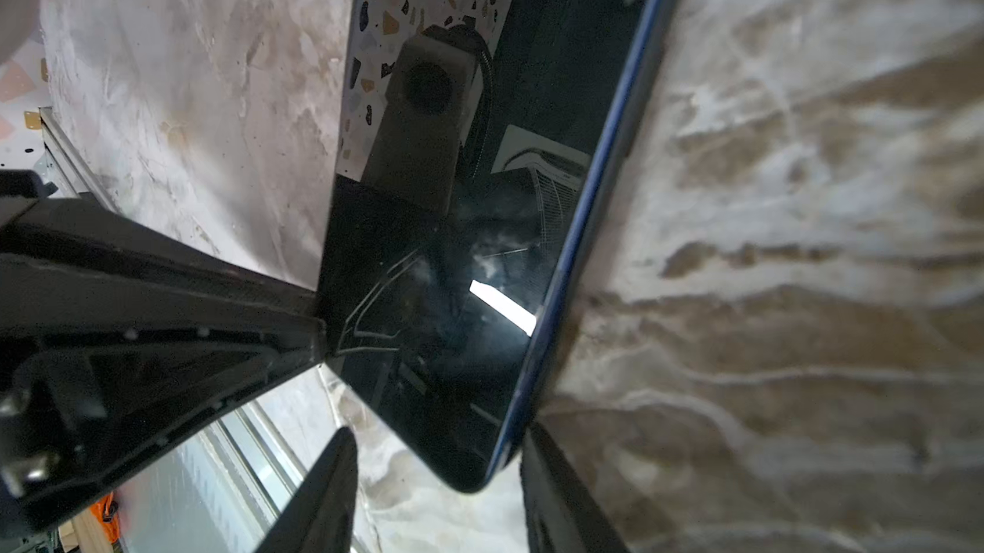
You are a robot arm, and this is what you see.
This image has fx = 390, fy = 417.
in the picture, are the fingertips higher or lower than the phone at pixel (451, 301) lower
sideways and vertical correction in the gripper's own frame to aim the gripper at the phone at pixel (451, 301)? right 0.4 centimetres and up 2.5 centimetres
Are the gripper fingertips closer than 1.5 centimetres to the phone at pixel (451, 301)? no
